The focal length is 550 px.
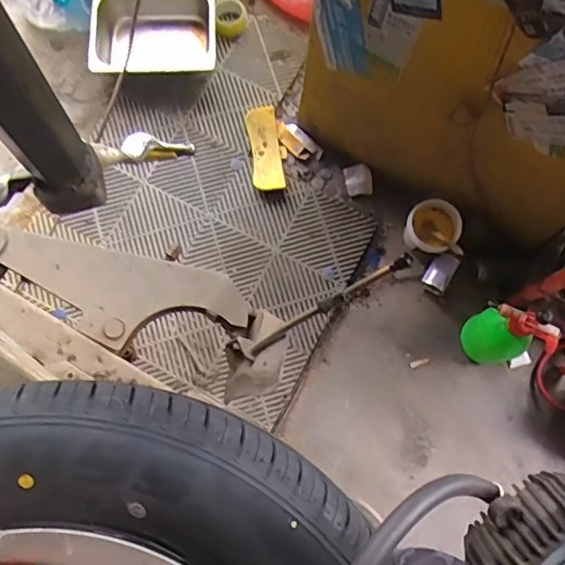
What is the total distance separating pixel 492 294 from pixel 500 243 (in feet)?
0.56

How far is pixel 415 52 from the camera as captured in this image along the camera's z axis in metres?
1.12

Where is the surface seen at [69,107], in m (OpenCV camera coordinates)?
(-0.605, -0.497, 1.572)

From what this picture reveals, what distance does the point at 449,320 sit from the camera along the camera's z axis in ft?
4.39

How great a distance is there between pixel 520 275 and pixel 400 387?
1.313 feet

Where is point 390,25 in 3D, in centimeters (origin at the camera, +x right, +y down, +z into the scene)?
(21.8, -51.8, 111.8)

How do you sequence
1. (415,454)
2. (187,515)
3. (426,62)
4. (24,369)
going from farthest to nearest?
(415,454) > (426,62) > (24,369) > (187,515)

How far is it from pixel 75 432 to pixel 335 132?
118.7cm

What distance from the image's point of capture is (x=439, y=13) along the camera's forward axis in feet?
3.42

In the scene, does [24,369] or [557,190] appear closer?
[24,369]

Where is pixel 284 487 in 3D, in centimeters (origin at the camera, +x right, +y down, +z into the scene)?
(0.2, 15.6, 42.3)

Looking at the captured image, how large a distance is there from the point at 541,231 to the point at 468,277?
211 millimetres

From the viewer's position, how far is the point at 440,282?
1346 millimetres

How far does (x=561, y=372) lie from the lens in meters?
1.33

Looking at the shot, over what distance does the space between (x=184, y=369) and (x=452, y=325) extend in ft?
2.13

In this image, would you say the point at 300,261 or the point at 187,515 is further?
the point at 300,261

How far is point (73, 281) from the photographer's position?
3.432 ft

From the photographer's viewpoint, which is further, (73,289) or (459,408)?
(459,408)

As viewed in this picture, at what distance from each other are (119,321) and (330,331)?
527 mm

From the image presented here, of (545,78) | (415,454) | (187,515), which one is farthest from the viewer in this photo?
(415,454)

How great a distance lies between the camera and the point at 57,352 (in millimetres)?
992

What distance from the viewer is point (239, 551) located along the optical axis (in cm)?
40.9

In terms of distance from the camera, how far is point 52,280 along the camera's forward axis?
1.04 metres
